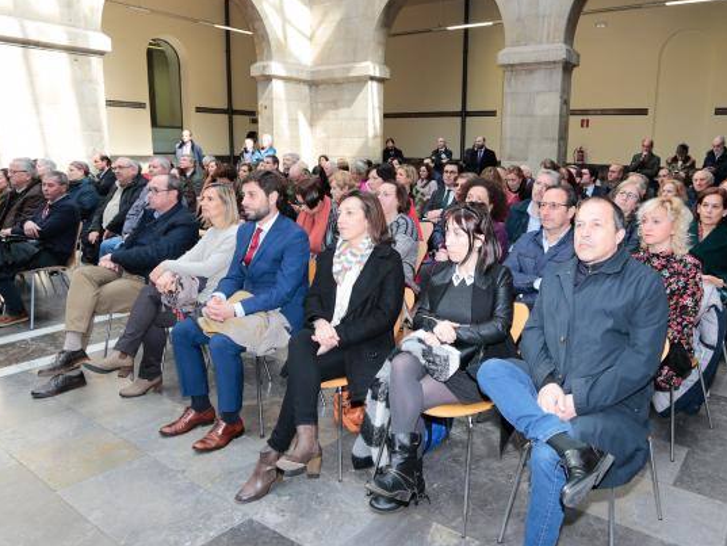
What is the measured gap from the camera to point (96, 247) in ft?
18.7

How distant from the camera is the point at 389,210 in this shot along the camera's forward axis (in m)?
3.88

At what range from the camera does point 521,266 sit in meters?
3.53

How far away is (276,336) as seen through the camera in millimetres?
3039

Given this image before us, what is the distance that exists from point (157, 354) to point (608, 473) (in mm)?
2712

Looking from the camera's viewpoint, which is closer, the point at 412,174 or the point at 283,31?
the point at 412,174

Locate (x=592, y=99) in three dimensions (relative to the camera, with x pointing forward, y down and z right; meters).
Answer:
(13.86, -4.21, 5.55)

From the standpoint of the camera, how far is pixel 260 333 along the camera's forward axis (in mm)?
2968

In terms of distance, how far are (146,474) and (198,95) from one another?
15.4m

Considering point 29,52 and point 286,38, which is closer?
point 29,52

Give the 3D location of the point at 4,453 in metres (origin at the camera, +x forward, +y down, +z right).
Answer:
(2.97, 0.85, -1.67)

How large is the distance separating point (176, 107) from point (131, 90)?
2.00 m

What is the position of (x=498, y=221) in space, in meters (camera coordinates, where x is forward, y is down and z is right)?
(4.21, -0.37, 0.99)

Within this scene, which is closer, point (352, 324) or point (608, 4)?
point (352, 324)

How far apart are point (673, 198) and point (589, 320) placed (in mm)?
1236

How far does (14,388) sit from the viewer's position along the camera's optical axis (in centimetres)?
376

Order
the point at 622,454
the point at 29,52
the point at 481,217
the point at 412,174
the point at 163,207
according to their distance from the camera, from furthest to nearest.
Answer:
1. the point at 29,52
2. the point at 412,174
3. the point at 163,207
4. the point at 481,217
5. the point at 622,454

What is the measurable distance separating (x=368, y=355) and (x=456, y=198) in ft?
7.52

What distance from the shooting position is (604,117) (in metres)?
13.7

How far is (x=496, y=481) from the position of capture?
2549mm

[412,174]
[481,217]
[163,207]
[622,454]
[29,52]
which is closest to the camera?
[622,454]

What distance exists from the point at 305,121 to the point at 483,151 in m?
3.84

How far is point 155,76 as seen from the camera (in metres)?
17.0
